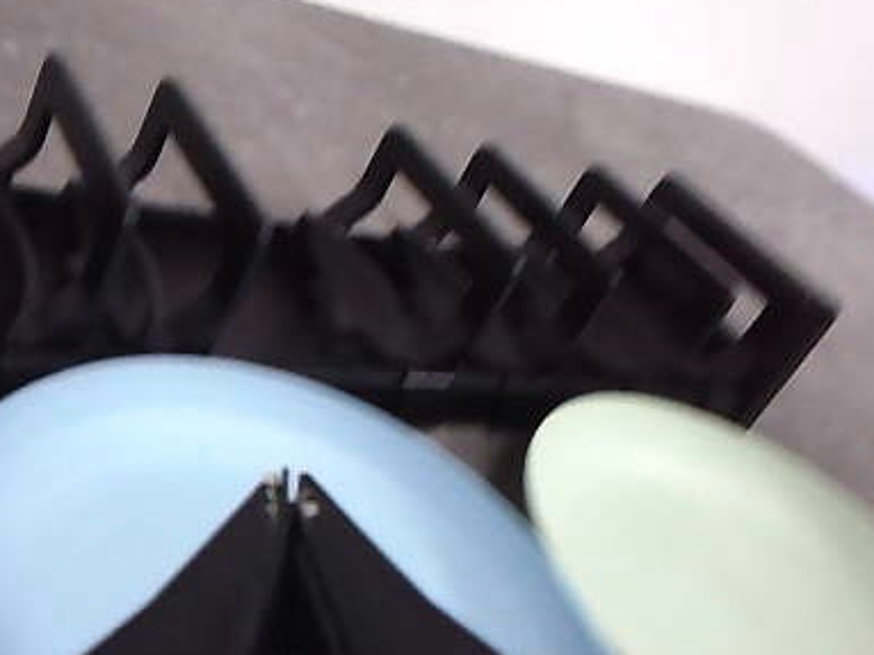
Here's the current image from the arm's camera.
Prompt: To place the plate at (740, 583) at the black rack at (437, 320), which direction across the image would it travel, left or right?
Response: Left

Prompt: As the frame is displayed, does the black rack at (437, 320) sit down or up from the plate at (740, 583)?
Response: Up

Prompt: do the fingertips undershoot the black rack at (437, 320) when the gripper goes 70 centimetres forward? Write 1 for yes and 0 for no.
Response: 0

